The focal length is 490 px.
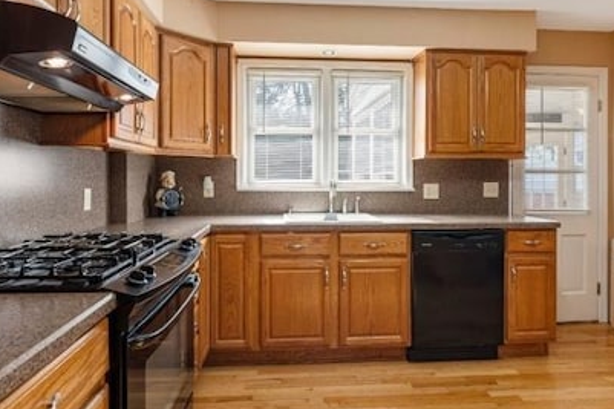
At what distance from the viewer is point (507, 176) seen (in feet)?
12.6

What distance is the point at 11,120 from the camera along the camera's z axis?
1972 mm

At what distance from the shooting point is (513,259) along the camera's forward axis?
3.25 m

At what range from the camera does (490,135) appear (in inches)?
136

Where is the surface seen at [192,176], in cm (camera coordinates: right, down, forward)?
(-85, -21, 366)

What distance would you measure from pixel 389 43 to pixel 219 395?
2.50 m

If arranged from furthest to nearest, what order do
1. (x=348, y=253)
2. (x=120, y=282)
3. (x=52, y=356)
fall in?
1. (x=348, y=253)
2. (x=120, y=282)
3. (x=52, y=356)

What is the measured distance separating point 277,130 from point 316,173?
443 millimetres

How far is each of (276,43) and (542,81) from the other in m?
2.18

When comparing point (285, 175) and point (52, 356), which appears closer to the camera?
point (52, 356)

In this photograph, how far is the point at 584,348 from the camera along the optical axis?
3.49 metres

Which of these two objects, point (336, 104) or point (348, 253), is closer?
point (348, 253)

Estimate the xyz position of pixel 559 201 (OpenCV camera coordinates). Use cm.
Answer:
(205, -3, 394)

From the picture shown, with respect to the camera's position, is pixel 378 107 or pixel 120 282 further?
pixel 378 107

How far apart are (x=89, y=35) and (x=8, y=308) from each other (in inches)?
29.3

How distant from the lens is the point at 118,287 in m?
1.38

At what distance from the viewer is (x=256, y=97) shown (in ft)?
12.3

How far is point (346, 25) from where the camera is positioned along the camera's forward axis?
335 centimetres

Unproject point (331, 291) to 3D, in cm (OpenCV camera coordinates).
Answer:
(16, 55, 317)

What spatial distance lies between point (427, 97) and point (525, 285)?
1.44 m

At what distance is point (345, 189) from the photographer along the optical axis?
378cm

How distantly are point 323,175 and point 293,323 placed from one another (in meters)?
1.18

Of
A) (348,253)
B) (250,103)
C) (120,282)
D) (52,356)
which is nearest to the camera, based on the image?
(52,356)
